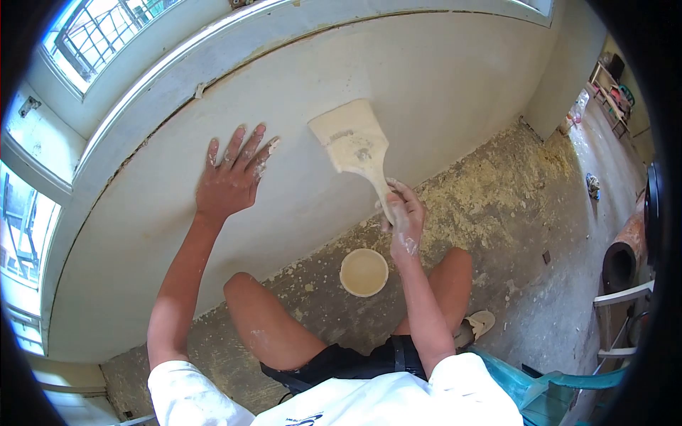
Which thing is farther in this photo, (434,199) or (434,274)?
(434,199)

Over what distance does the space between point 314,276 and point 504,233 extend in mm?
833

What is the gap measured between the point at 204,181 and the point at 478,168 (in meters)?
1.044

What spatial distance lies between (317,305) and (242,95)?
728mm

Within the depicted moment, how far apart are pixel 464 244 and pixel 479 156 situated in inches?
17.84

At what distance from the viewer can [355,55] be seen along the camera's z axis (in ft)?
0.784

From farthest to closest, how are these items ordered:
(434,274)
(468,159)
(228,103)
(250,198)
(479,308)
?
(468,159) > (479,308) > (434,274) > (250,198) > (228,103)

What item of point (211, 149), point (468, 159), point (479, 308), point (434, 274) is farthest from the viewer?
point (468, 159)

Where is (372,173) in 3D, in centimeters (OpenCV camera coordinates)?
(6.6, -6.3, 31.7)

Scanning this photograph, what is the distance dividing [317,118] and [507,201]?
0.957 meters

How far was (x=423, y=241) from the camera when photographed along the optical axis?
77.9cm

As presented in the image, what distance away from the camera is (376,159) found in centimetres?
31.9

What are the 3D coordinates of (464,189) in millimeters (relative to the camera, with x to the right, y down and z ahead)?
(587, -112, 808)

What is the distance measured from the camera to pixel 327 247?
829 mm

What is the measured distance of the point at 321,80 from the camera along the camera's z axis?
0.823 ft

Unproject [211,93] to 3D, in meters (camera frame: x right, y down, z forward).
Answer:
(-0.130, -0.136, 0.189)

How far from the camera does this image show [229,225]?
557 mm

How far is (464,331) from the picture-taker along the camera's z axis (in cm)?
60.8

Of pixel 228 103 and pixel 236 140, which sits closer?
pixel 228 103

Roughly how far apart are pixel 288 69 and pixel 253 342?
516 mm

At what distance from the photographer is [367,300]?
74.5cm

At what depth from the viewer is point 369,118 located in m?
0.315
